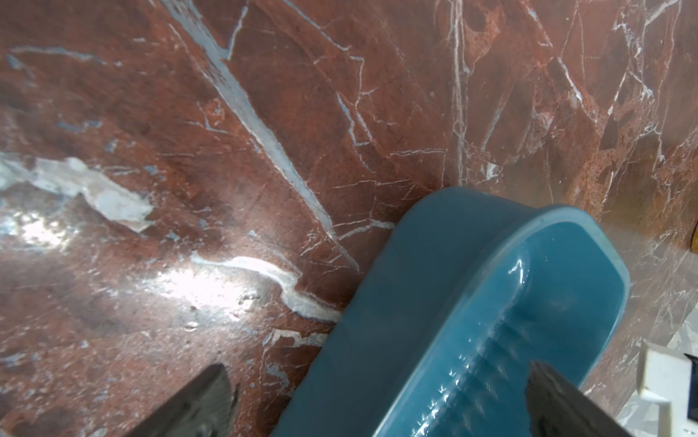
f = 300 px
Operator: How do point (147, 65) and point (363, 93) compare, which is closer to the camera?
Robot: point (147, 65)
Operator: Is point (243, 258) at a shallower depth than point (107, 235)? Reply YES or NO.
Robot: NO
Operator: Using depth, how far is point (393, 14) from point (243, 258)?
Robot: 114 millimeters
Operator: How far does point (260, 424) lie from the point of view of this shot?
Robot: 173 millimeters
Operator: Let me know the depth of point (34, 19).
Robot: 86 millimeters
